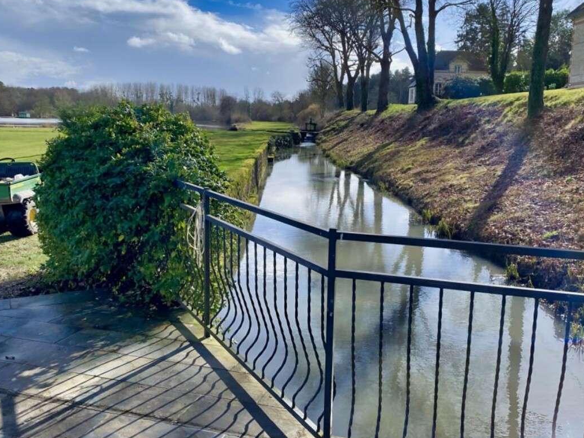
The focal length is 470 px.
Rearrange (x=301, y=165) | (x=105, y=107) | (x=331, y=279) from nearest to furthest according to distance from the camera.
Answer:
(x=331, y=279) → (x=105, y=107) → (x=301, y=165)

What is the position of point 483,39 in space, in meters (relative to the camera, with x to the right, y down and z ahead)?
(18.68, -17.47, 44.90)

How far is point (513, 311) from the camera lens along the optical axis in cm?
559

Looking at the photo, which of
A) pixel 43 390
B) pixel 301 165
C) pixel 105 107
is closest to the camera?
pixel 43 390

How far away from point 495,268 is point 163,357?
570 cm

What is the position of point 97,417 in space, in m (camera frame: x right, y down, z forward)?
(-1.00, 1.03, 2.52)

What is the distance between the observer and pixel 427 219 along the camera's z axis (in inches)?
399

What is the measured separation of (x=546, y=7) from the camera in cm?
1166

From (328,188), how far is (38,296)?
39.6 ft

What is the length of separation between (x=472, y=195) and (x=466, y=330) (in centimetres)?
561

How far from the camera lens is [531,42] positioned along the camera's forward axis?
4132 centimetres

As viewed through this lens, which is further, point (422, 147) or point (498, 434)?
point (422, 147)

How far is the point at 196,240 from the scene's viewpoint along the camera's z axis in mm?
3553

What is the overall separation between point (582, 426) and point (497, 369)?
191 centimetres

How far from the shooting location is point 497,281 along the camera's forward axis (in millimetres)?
6666

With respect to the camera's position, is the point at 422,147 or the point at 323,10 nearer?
the point at 422,147

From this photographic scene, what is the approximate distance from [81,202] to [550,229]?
6493mm

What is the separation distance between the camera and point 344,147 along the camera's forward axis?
88.1ft

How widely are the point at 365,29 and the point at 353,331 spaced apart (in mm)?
33573

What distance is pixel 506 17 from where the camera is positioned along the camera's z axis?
3710 centimetres

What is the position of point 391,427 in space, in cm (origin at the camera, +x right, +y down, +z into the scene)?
(71, 149, 337)

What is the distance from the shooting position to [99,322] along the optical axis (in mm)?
3750

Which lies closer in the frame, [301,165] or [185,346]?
[185,346]
